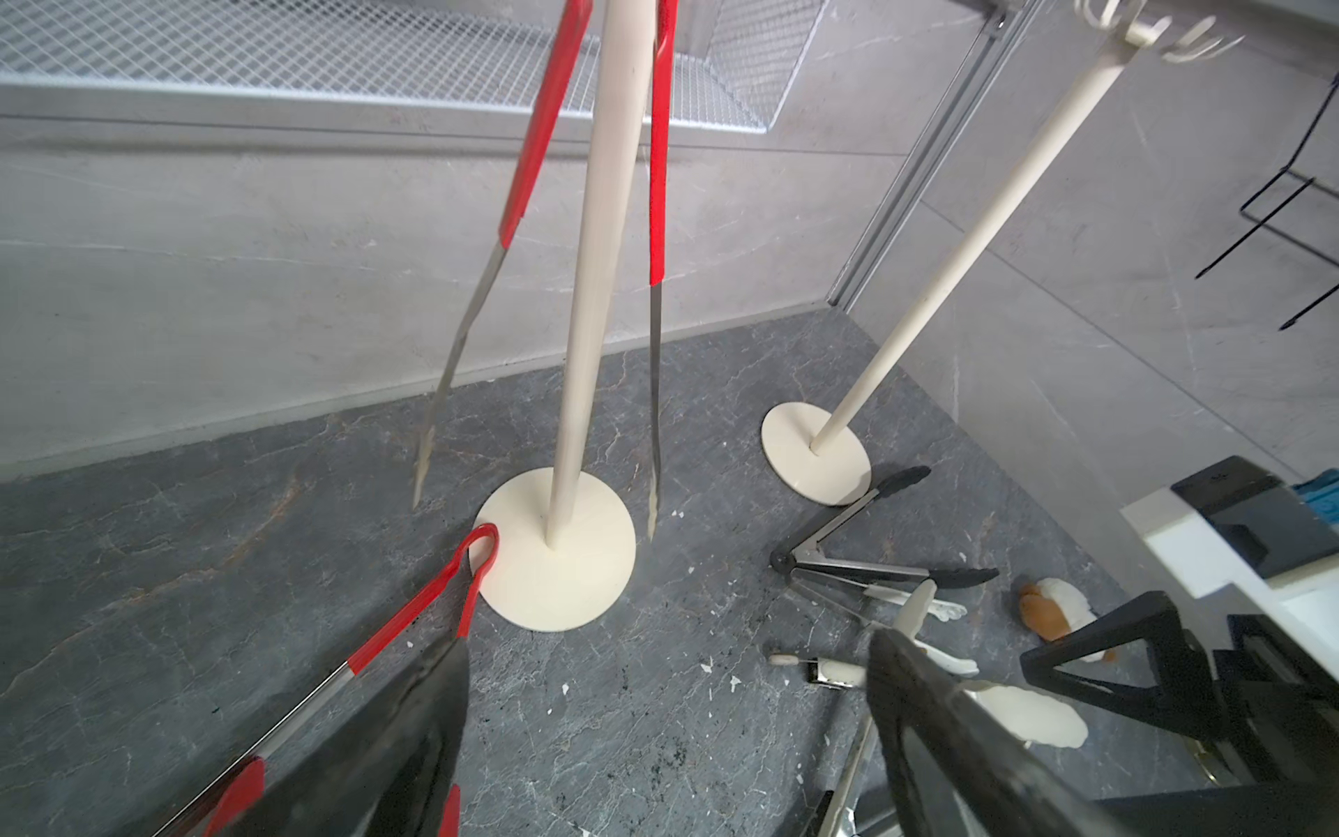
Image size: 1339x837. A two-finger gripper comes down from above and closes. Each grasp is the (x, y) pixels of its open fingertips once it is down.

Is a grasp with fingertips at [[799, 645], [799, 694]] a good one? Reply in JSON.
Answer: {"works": false, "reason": "slips"}

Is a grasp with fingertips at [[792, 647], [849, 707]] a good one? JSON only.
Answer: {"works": false, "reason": "blocked"}

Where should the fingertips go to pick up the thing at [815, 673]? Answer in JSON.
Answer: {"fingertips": [[822, 651], [831, 704]]}

